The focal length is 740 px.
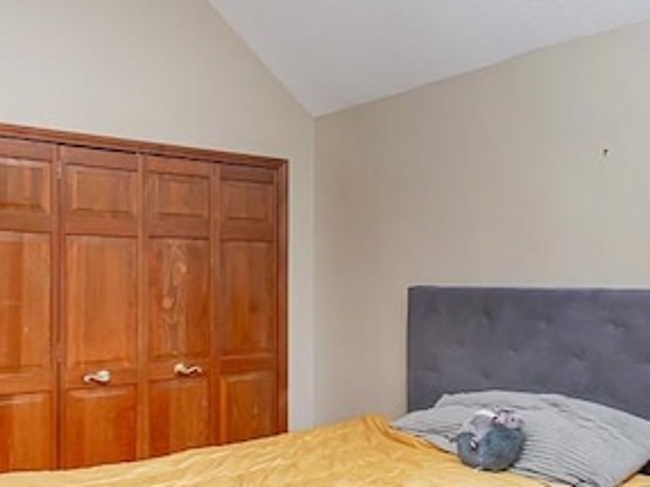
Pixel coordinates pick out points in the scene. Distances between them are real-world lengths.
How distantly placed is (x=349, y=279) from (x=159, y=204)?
100 centimetres

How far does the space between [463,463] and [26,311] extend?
6.48ft

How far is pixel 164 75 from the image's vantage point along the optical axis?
3.69 meters

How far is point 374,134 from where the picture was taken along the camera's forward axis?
3.72m

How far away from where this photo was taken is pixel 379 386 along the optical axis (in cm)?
369

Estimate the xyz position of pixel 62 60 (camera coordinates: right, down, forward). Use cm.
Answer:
(-111, -78, 344)

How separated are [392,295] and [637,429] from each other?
153cm

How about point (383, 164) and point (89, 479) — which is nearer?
point (89, 479)

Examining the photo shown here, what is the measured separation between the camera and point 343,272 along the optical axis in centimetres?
392

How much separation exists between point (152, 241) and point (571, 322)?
2.02 meters

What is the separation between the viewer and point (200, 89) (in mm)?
3785

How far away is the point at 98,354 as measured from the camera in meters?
3.47

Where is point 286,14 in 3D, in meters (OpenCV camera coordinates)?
(-0.16, -1.06, 3.58)

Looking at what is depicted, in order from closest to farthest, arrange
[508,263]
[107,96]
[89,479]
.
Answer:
[89,479]
[508,263]
[107,96]

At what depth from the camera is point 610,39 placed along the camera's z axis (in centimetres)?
260

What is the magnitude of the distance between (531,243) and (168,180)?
1.79 m

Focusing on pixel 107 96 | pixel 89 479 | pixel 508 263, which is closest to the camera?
pixel 89 479

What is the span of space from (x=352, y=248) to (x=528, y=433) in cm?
170

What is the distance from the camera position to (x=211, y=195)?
12.5 ft

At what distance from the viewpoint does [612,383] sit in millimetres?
2440

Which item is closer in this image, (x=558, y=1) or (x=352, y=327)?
(x=558, y=1)

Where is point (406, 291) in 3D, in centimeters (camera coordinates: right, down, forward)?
(40, 23, 350)
